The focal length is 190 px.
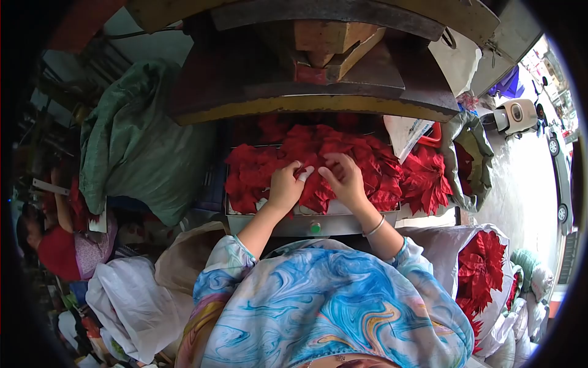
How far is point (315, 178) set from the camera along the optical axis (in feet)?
1.381

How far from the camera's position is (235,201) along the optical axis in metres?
0.488

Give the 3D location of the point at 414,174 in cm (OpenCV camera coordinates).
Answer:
(34.4, -2.9, 47.9)

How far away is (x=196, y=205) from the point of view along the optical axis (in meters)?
0.650

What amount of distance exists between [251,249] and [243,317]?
16.5cm

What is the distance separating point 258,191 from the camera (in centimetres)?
51.4

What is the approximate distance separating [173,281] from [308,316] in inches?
24.99

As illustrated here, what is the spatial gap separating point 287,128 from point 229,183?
0.228 metres

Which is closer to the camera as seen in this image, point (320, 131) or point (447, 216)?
point (320, 131)

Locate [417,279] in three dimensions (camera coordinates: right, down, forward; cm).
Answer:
(22.5, 17.9, 26.5)

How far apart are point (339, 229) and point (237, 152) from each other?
0.370m

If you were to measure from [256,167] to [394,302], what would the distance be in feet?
1.455

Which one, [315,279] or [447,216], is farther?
[447,216]

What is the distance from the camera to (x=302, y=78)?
184 millimetres

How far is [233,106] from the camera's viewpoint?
0.239m

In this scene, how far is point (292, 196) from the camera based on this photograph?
40.4 centimetres

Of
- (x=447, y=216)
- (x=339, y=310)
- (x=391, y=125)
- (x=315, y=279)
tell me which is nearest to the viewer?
(x=339, y=310)

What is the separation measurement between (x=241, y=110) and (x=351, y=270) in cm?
29.8

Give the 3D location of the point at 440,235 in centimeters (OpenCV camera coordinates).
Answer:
(45.9, 16.6, 45.9)

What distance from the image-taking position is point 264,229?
1.254ft

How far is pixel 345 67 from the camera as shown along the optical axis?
17.8 cm

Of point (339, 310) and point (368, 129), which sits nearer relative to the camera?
point (339, 310)

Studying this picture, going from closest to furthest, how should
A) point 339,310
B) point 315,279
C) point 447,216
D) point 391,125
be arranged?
point 339,310 → point 315,279 → point 391,125 → point 447,216
